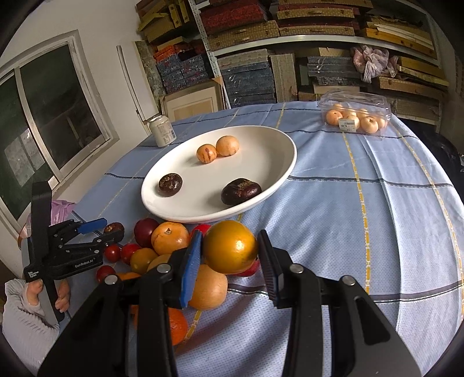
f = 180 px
<question>how wide the orange fruit at (229, 244) is? Roughly is fine. Spell it out.</question>
<answer>thirty-three millimetres</answer>
<question>What depth does the camera see the white plate at? Roughly is fine. Spell it out.</question>
<answer>two hundred eighty-eight millimetres</answer>
<question>Identify the one closer to the camera: the blue checked cloth or the orange fruit at (229, 244).</question>
<answer>the orange fruit</answer>
